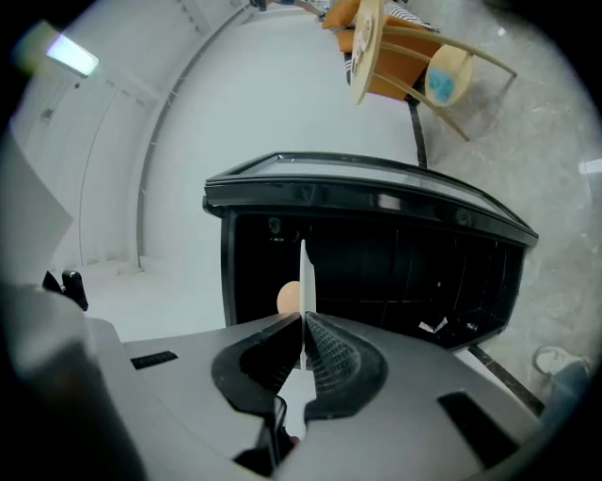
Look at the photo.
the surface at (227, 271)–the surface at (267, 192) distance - 18.3 centimetres
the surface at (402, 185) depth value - 17.5 centimetres
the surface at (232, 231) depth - 26.4 centimetres
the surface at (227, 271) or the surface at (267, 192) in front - the surface at (267, 192)
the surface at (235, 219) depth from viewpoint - 26.2 centimetres
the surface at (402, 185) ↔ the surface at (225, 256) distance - 33.6 centimetres
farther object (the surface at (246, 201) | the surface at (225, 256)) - the surface at (225, 256)
